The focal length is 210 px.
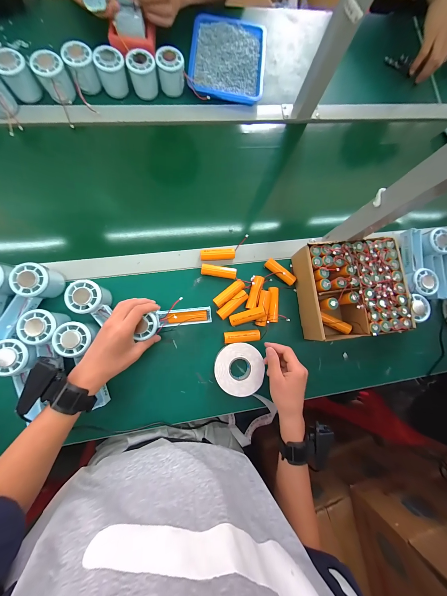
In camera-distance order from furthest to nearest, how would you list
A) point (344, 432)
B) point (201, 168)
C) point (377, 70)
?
point (201, 168) → point (344, 432) → point (377, 70)

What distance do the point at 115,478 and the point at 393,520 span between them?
26.51 inches

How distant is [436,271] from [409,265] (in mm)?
58

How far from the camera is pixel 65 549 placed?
0.209 metres

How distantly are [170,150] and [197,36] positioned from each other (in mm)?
511

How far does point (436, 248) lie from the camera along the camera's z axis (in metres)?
0.453

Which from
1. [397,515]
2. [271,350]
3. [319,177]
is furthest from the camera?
[319,177]

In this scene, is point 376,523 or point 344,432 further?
point 344,432

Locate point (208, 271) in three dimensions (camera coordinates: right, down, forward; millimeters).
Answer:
(-31, -53, 433)

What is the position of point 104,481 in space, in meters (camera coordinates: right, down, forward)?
(-0.170, 0.262, 0.306)

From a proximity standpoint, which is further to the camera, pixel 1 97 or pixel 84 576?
pixel 1 97

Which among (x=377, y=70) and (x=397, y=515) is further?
(x=377, y=70)

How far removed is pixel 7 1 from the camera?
0.476 meters

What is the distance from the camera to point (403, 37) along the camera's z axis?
0.590 m

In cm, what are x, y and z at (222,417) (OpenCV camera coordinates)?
(-0.1, 27.4, 49.0)

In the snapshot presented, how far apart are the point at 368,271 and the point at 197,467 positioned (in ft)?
1.431

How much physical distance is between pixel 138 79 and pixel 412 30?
763 mm

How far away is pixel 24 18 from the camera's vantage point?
0.488 metres

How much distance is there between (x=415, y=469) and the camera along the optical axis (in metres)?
0.649

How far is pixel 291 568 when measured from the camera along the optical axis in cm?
23.3

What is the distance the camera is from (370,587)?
1.944 ft

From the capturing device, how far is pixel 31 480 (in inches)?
10.45

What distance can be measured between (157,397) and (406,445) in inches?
33.54
